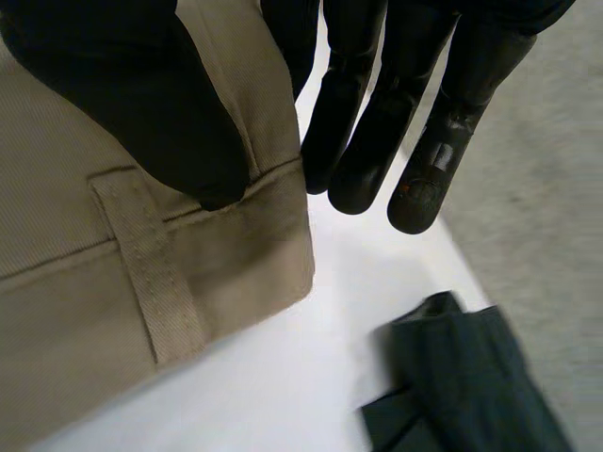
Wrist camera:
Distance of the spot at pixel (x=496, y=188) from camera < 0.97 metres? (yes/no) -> Yes.
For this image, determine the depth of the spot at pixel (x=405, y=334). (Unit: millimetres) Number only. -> 258
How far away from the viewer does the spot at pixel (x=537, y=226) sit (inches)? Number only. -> 20.9
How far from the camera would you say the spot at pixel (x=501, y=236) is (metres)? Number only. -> 0.559
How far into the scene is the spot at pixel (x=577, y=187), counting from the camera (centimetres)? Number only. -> 49.6
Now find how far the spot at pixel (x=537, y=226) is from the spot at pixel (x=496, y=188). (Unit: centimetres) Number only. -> 7.8
